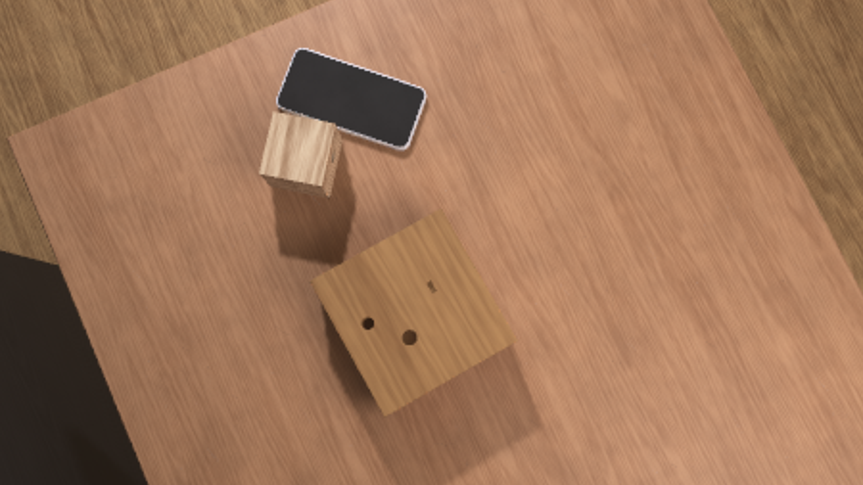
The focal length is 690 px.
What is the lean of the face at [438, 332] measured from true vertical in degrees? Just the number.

90

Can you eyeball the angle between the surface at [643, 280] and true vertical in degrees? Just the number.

90

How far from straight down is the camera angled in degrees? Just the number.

10

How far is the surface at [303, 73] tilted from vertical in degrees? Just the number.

90

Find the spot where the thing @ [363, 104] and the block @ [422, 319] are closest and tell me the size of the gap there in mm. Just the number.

83

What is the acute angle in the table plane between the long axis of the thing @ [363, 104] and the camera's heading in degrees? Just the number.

68

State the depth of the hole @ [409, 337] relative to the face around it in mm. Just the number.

10

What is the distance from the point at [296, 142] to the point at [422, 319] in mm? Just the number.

214

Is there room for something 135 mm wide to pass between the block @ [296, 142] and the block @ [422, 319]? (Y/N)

N

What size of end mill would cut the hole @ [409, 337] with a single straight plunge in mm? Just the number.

15

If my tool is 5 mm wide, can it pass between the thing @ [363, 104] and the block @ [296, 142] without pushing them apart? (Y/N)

Y

